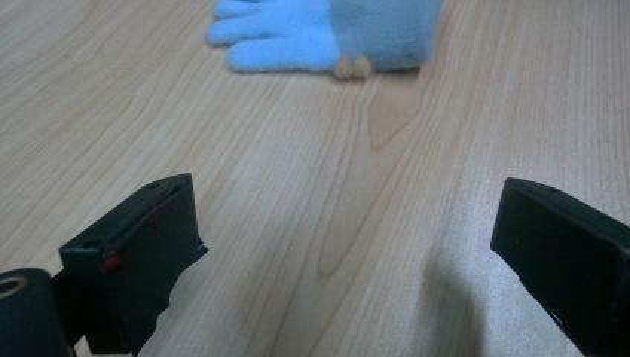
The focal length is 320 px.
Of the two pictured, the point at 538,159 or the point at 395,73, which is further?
the point at 395,73

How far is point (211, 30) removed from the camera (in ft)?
0.607

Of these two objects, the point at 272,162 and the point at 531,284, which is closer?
the point at 531,284

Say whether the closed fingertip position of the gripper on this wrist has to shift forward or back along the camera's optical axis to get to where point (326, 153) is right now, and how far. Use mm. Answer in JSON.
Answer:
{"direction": "forward", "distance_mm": 27}

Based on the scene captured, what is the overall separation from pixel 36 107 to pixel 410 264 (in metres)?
0.204

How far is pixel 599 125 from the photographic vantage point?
13.6 cm

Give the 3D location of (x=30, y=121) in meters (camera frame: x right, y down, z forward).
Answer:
(-0.148, -0.030, 0.167)

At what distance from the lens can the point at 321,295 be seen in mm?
110

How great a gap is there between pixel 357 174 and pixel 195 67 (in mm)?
112

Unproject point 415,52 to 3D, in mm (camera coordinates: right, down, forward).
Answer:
(46, -58, 149)

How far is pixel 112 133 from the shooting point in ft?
0.516

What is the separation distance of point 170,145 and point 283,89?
0.199ft

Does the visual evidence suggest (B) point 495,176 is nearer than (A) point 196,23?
Yes

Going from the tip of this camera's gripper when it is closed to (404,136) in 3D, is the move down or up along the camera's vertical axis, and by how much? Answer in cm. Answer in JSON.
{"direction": "up", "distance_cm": 2.6}

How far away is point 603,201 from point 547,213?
7.3 cm

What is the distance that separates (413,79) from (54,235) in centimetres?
17.4

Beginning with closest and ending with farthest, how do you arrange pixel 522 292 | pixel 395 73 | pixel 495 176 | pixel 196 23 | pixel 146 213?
1. pixel 146 213
2. pixel 522 292
3. pixel 495 176
4. pixel 395 73
5. pixel 196 23

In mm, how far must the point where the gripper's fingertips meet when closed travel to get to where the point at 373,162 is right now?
31

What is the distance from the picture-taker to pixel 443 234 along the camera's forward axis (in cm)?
11.7

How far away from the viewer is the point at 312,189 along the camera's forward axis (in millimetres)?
132

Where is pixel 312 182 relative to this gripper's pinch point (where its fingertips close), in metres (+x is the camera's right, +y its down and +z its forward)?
(-0.011, -0.006, 0.020)

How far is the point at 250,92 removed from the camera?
6.45 inches

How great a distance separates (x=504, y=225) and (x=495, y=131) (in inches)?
2.71

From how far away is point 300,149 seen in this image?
143 mm

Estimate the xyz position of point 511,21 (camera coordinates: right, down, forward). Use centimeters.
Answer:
(10.9, -8.7, 17.7)

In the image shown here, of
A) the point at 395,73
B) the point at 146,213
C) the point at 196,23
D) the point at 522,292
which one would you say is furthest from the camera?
the point at 196,23

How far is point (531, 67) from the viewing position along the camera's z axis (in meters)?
0.157
